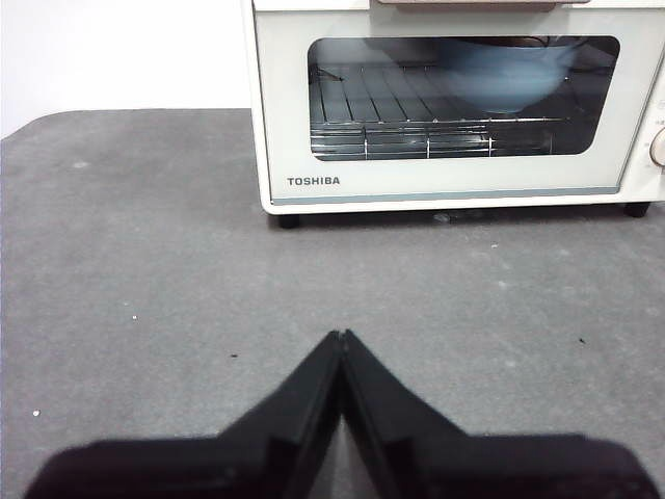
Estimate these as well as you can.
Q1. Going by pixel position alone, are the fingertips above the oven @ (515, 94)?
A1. no

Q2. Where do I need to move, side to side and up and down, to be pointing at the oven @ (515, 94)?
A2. 12.9 centimetres right and 5.7 centimetres up

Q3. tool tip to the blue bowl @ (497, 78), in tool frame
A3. 11.2 centimetres right, 6.7 centimetres up and 26.0 centimetres forward

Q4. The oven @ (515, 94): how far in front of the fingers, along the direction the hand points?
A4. 26.4 centimetres

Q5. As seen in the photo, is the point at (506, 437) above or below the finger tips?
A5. below

